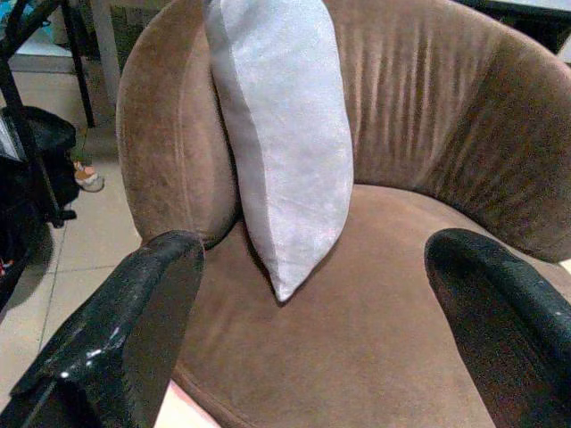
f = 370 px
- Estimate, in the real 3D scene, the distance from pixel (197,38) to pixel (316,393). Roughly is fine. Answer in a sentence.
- Going straight from pixel (197,38) to pixel (316,393) covers 48 centimetres.
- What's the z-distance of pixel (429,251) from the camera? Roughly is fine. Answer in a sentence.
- In this image, the depth of pixel (429,251) is roughly 10 centimetres.
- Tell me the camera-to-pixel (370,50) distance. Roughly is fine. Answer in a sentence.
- Pixel (370,50) sits 68 centimetres from the camera.
